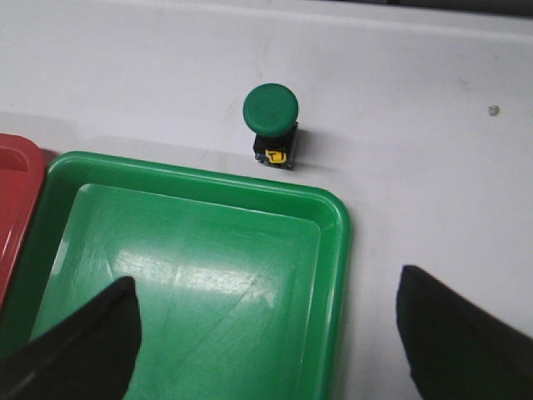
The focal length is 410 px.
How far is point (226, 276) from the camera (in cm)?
32.4
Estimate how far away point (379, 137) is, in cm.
34.3
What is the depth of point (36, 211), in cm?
32.4
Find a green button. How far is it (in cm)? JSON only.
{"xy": [271, 104], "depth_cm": 27.8}
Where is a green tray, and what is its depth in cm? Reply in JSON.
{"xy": [236, 258], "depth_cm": 32.7}
